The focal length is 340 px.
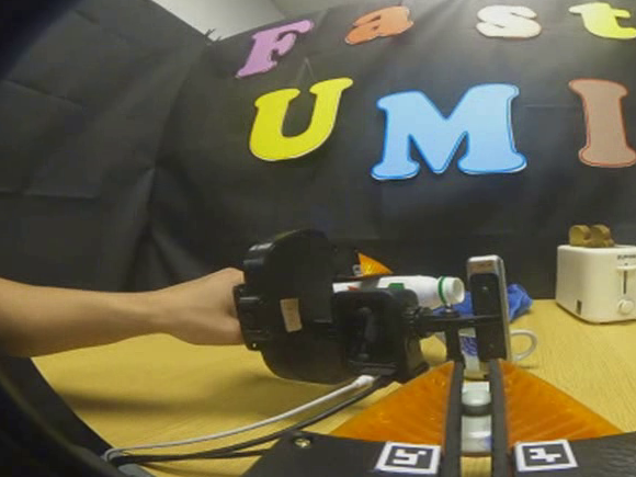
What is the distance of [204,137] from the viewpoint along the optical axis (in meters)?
0.956

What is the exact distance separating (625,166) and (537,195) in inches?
10.26

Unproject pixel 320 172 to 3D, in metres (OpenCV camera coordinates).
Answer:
(-0.001, -0.197, 0.883)

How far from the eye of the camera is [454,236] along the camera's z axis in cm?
72.7

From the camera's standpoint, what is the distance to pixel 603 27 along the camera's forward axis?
0.495 metres

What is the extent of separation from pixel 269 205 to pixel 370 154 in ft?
1.094

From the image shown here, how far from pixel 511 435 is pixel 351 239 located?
30.70 inches

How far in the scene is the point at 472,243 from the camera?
709 millimetres

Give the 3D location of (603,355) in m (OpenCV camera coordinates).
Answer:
(0.337, 0.171, 0.270)

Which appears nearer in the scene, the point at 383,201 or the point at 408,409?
the point at 408,409

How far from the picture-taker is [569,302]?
49.7 centimetres

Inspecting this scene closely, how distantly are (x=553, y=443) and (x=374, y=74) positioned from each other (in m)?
0.985

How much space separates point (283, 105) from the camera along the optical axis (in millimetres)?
938

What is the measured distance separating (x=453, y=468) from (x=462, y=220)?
2.403ft

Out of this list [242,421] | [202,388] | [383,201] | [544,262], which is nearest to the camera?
[242,421]

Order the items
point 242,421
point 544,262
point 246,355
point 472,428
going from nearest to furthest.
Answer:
point 472,428, point 242,421, point 246,355, point 544,262

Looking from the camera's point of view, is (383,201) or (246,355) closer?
(246,355)

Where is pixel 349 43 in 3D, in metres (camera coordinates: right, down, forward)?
(0.019, -0.711, 0.894)

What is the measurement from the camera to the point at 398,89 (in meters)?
0.797

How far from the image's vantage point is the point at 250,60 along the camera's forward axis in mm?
956

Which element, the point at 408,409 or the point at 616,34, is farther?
the point at 616,34

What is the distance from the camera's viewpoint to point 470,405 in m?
0.098

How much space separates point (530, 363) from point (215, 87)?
1.175 m
